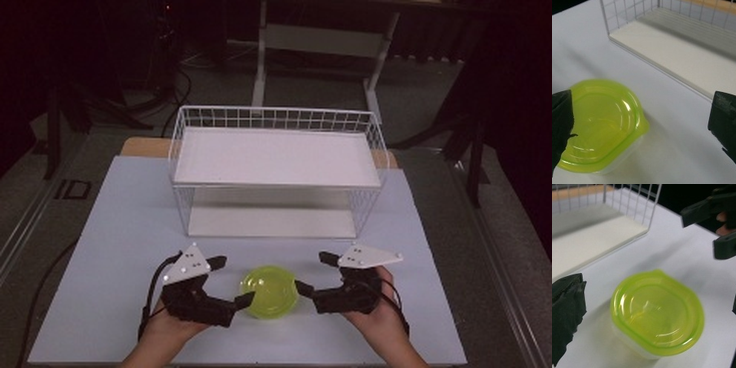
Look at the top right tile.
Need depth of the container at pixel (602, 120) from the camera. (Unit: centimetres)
17.6 centimetres.
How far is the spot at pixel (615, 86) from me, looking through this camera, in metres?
0.197 metres.
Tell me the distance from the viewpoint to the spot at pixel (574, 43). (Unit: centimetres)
37.3 centimetres.
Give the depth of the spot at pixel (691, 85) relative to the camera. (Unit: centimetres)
26.9 centimetres.
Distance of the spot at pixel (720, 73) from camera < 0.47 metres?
Yes.
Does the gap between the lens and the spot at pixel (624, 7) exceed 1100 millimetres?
No.
